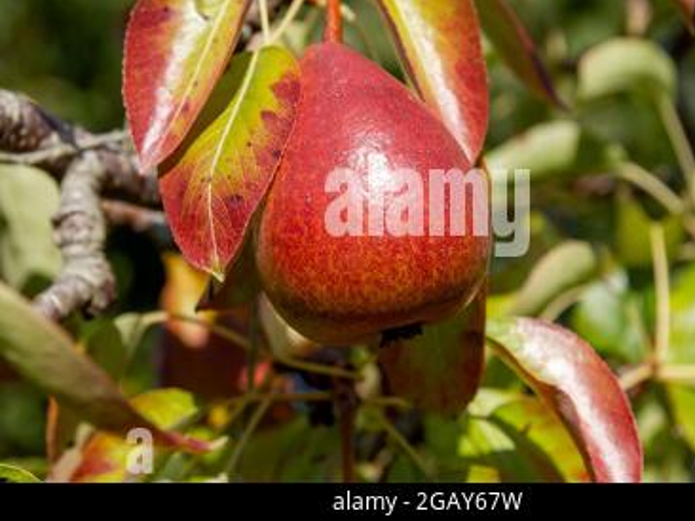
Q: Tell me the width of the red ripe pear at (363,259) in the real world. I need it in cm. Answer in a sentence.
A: Width-wise, the red ripe pear at (363,259) comes in at 6.1 centimeters.
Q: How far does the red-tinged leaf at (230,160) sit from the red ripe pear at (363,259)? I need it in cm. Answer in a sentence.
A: The real-world distance between the red ripe pear at (363,259) and the red-tinged leaf at (230,160) is approximately 4.8 centimeters.
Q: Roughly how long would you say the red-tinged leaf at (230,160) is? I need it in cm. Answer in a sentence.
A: From one end to the other, the red-tinged leaf at (230,160) is roughly 6.4 centimeters.
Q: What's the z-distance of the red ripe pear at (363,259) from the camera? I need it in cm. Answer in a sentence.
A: As far as I can tell, the red ripe pear at (363,259) is 58.8 centimeters from the camera.
